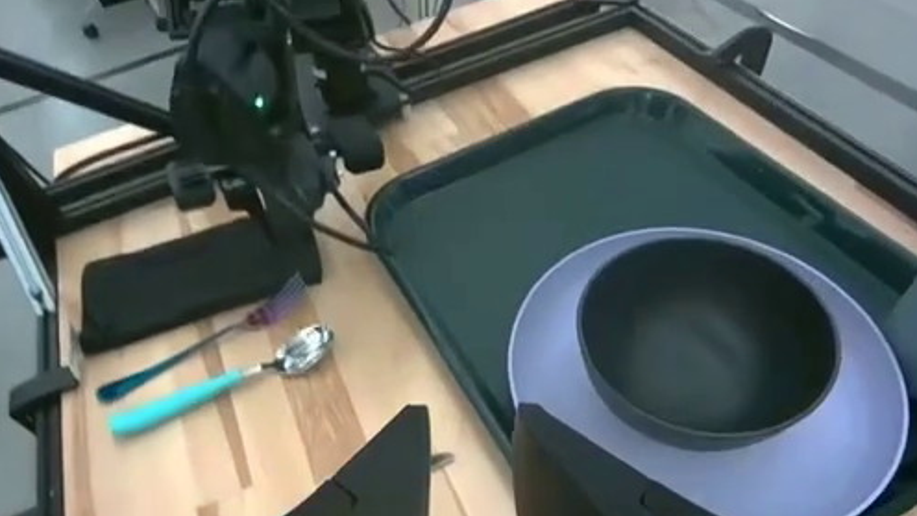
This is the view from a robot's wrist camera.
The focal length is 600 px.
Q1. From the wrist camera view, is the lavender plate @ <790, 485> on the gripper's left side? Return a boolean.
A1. false

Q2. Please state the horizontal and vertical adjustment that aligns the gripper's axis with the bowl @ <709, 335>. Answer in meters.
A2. right: 0.195 meters and down: 0.098 meters

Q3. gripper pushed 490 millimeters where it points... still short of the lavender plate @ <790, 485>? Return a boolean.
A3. false

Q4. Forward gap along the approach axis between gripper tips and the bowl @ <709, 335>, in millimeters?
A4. about 293 millimeters

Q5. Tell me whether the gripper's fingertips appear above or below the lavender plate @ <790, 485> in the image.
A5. above

